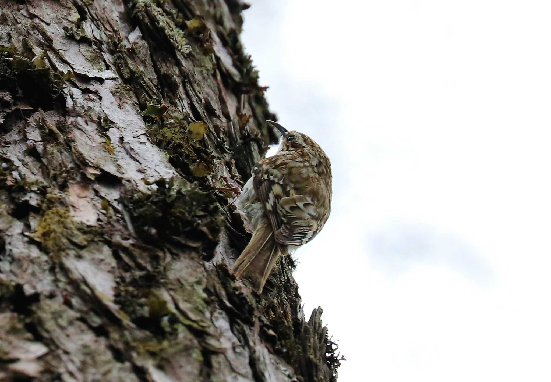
How far is the brown bird at (283, 203) away from pixel (0, 308)? Tell me briefly.
~22.9 centimetres
In this image, which is closer: pixel (0, 308) or the brown bird at (283, 203)? Answer in a sentence.
Pixel (0, 308) is nearer the lens.
Checking: how far is pixel (42, 283) from my camera right now? Tell me briefly.
About 30.6 centimetres.
